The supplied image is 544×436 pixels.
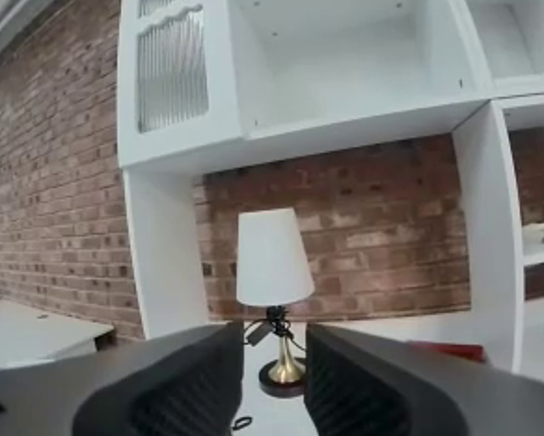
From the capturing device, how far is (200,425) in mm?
86

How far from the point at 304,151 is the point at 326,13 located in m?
0.34

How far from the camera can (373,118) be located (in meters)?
0.42

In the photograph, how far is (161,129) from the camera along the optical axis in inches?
20.36

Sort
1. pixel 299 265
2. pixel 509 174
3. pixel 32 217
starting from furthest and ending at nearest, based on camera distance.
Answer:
pixel 32 217 → pixel 299 265 → pixel 509 174

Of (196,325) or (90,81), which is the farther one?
(90,81)

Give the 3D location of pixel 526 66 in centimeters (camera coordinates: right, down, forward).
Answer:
(63.9, -36.1, 49.4)

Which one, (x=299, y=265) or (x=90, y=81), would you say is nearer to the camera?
(x=299, y=265)

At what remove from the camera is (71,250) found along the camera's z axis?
44.85 inches

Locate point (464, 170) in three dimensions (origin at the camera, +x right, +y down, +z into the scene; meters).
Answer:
(0.414, -0.094, 0.528)

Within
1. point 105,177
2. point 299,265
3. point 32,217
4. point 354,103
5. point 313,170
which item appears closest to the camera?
point 299,265

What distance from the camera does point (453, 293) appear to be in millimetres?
660

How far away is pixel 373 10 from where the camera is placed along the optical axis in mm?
551

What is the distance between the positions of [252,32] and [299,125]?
12.13 inches

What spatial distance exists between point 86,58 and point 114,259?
0.94 meters

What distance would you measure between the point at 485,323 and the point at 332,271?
1.288ft

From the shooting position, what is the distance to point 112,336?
1079 mm

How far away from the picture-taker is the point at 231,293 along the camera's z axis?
34.25 inches

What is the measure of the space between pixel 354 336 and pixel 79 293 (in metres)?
1.42

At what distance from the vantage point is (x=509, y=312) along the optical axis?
381 mm

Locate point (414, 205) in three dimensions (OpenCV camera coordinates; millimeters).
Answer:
(366, -26, 678)

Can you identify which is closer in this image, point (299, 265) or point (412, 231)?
point (299, 265)

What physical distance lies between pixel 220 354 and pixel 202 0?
627 mm
